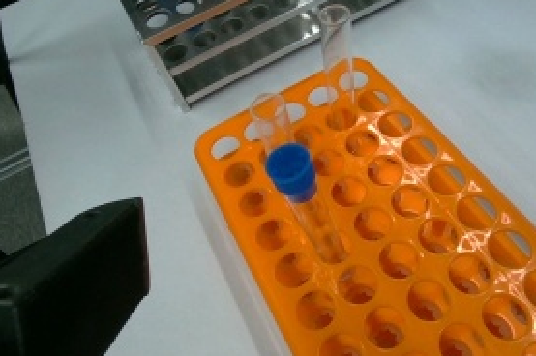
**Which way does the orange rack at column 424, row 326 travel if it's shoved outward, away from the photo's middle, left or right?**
right

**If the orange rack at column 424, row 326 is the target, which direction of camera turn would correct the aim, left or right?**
right

